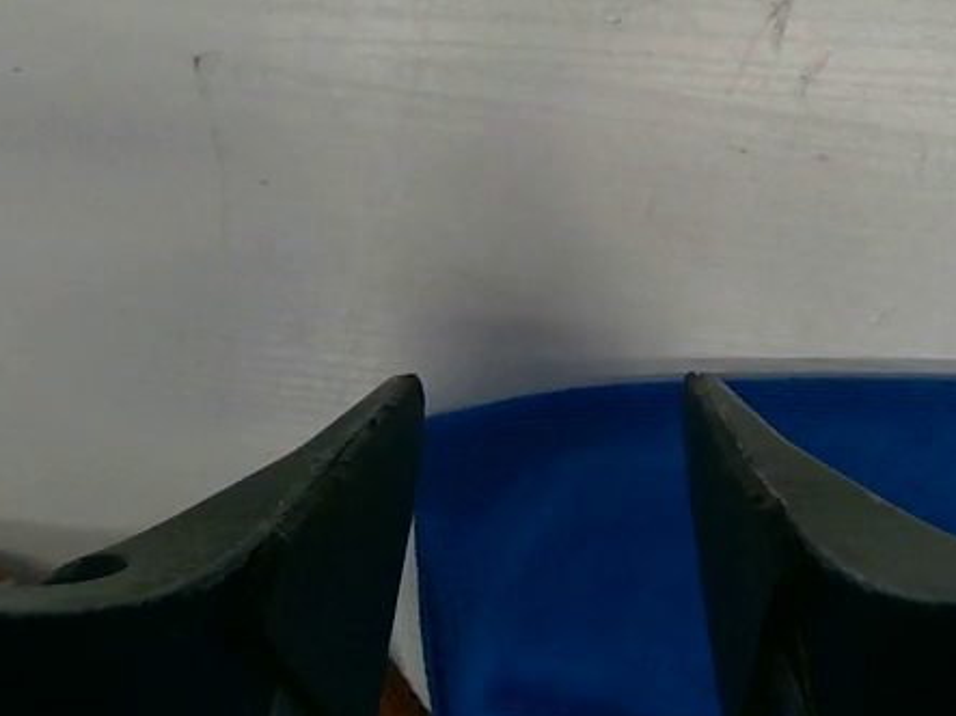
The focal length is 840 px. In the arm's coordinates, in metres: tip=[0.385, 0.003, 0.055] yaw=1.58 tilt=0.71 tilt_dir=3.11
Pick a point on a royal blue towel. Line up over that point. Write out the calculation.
Royal blue towel: pixel (566, 628)
Where the gripper would land: (554, 328)
Gap right in the image ≈ 0.002 m
Gap up in the image ≈ -0.073 m
Image right, in the arm's axes = (cos(yaw), sin(yaw)) = (cos(1.58), sin(1.58)) = (-0.009, 1.000)
Image up, in the arm's axes = (-sin(yaw), cos(yaw)) = (-1.000, -0.009)
Move = gap right * image right + gap up * image up = 0.002 * (-0.009, 1.000) + (-0.073) * (-1.000, -0.009) = (0.073, 0.003) m
Target = tip + move = (0.385, 0.003) + (0.073, 0.003) = (0.458, 0.006) m
Length of the move = sqrt(0.073^2 + 0.003^2) = 0.073 m
Lined up already (within 0.02 m)? 0.073 >= 0.02, so no
